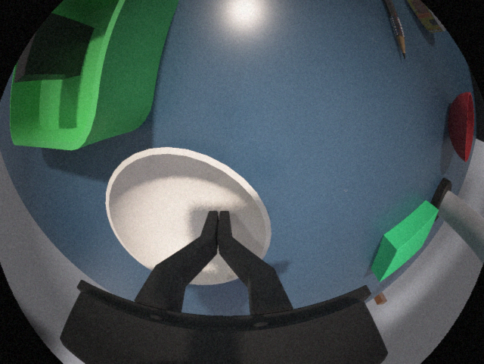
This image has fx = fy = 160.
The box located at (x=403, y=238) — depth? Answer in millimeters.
approx. 119 mm

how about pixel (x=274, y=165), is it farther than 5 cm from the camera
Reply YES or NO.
YES

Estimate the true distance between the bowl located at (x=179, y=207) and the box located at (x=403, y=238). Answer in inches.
approx. 10.2 in

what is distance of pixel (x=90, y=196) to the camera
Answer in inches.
approx. 4.1 in

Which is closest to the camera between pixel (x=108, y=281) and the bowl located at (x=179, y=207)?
the bowl located at (x=179, y=207)

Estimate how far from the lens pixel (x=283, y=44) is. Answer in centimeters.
approx. 6.8 cm

